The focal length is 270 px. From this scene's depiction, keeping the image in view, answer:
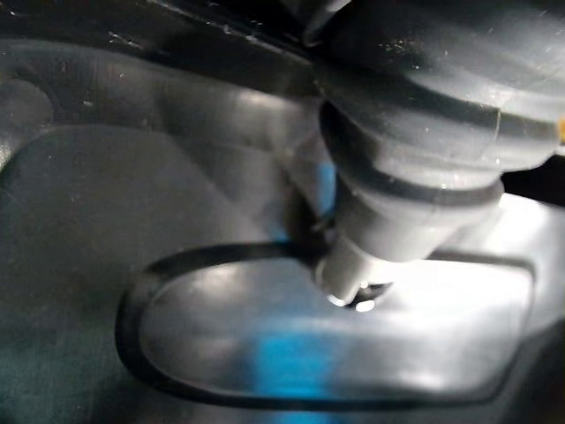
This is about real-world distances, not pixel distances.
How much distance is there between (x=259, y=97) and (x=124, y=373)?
4.24 inches

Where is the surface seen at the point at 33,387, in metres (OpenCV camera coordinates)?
(-0.085, 0.055, 0.087)

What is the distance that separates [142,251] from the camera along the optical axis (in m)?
0.093

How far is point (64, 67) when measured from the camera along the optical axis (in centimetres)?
6.5

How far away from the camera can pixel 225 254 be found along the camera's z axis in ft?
0.323

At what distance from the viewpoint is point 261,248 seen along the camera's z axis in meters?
0.100

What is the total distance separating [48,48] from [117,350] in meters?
0.095

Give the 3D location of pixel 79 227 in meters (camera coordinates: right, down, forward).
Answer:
(-0.068, 0.002, 0.085)

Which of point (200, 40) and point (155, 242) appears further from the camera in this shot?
point (155, 242)

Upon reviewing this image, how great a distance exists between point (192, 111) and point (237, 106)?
13 millimetres

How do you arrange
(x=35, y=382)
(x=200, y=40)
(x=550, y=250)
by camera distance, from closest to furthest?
(x=200, y=40), (x=35, y=382), (x=550, y=250)

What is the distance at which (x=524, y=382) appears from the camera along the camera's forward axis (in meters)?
0.147

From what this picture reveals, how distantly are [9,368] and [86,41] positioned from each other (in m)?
0.102

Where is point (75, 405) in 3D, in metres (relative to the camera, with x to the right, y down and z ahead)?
(-0.076, 0.065, 0.093)

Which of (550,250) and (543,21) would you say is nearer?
(543,21)

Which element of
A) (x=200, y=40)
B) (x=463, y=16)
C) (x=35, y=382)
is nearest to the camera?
(x=463, y=16)

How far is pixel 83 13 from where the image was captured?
0.058m

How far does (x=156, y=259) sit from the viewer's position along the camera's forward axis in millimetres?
94

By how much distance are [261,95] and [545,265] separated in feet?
0.494

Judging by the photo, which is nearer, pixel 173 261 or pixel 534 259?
pixel 173 261

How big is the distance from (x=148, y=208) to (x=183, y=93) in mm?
39

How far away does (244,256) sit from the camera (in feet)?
0.326

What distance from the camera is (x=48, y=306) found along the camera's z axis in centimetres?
8.7
